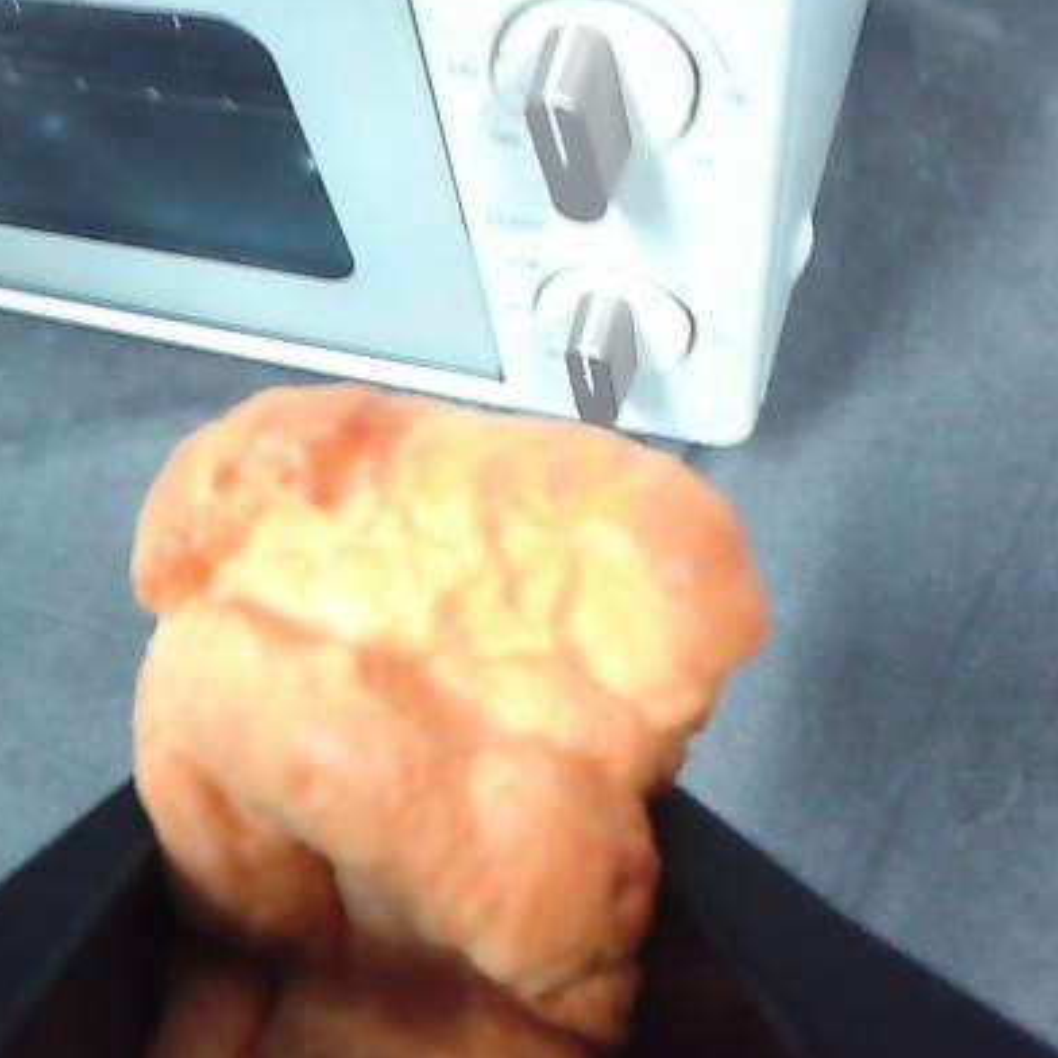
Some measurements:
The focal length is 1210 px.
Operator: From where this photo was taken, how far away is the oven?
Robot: 28.2 centimetres.
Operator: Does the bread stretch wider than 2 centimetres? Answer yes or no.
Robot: Yes.
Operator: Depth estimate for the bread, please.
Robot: 9.0 centimetres.
